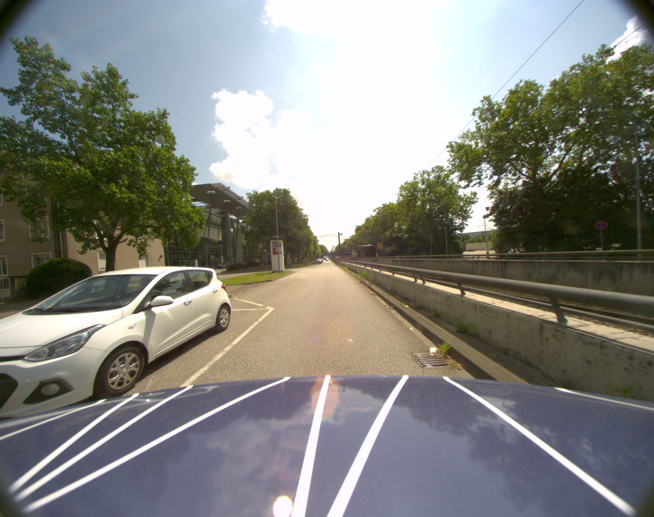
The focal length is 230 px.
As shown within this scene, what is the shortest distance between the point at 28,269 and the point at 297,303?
26.1m

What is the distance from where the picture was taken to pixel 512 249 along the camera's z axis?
2663 cm

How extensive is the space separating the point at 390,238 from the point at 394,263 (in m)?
41.0

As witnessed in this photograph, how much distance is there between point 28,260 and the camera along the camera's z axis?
756 inches

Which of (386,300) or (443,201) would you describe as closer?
(386,300)

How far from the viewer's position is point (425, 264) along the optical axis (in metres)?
24.4

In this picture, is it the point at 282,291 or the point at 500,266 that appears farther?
the point at 500,266

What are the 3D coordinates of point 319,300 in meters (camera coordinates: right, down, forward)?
(-0.34, 1.56, 9.13)

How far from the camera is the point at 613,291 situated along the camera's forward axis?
8451mm

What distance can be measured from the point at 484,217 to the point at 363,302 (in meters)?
28.0

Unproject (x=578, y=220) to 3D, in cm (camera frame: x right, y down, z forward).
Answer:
(2046, -334, 1874)

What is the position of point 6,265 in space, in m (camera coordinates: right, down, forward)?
(-27.51, 0.37, 19.62)

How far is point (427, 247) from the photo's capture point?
48.8 metres

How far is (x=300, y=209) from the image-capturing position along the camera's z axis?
5145cm

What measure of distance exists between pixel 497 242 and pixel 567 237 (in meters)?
7.87

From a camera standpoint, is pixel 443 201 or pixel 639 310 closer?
pixel 639 310

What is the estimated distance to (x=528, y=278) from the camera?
12.0 metres

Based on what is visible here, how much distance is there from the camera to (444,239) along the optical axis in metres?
40.7

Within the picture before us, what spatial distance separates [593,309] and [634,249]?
50.5 ft

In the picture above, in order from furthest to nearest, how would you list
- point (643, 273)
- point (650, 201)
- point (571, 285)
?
1. point (650, 201)
2. point (571, 285)
3. point (643, 273)

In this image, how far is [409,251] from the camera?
60157 millimetres

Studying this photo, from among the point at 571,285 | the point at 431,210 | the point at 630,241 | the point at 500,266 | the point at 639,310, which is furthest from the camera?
the point at 431,210

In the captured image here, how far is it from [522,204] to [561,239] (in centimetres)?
482
